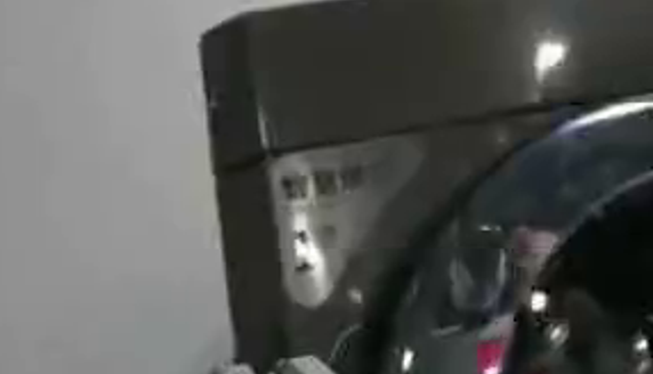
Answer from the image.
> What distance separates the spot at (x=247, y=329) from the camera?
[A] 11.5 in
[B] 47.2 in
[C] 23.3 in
C
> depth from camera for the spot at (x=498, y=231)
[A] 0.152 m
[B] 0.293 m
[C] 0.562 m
C
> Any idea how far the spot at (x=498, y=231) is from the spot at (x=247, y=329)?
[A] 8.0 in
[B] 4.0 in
A
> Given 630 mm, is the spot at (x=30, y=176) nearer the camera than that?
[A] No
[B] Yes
A
